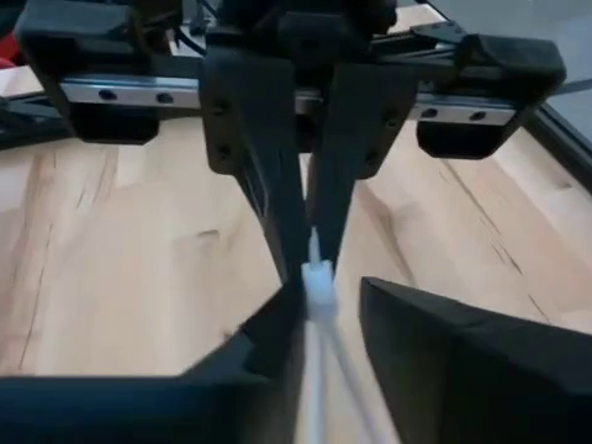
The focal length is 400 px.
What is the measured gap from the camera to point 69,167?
394 millimetres

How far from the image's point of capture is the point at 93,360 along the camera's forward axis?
0.263m

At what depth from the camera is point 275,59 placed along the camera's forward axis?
0.132 metres

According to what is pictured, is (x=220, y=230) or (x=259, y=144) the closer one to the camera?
(x=259, y=144)

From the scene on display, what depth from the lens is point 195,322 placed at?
0.278 meters

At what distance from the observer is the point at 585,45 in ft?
6.259

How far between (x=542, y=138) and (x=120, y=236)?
0.398m

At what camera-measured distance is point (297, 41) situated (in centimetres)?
13.6

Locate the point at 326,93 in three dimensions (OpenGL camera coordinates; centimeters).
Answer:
(1.0, 4.5, -13.9)

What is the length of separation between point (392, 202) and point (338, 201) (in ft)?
0.749

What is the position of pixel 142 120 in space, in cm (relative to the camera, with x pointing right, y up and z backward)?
(-6.7, 4.4, -17.2)

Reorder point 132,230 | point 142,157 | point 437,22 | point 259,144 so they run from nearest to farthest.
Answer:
1. point 259,144
2. point 132,230
3. point 142,157
4. point 437,22

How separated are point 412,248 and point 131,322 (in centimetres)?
21.6

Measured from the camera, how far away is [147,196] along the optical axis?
0.362 metres

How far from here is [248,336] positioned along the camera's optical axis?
0.249 ft

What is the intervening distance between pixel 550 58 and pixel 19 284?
0.363 m

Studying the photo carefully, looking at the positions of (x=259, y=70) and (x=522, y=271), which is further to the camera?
(x=522, y=271)

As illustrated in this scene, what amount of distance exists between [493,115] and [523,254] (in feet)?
0.609

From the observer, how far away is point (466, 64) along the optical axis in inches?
5.89

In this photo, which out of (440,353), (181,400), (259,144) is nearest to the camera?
(181,400)

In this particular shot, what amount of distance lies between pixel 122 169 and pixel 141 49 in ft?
0.899

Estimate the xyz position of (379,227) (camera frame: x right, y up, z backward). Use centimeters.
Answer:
(6.8, -0.5, -32.6)

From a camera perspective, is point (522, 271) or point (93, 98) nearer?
point (93, 98)
